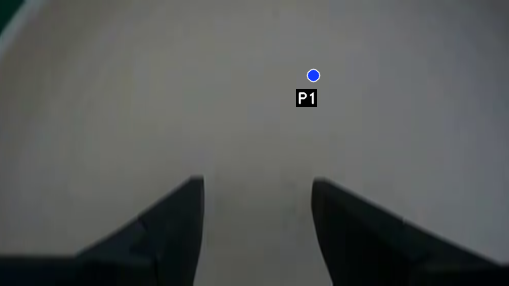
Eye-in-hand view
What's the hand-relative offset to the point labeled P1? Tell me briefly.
2.3cm to the right, 3.3cm up and 4.4cm forward.
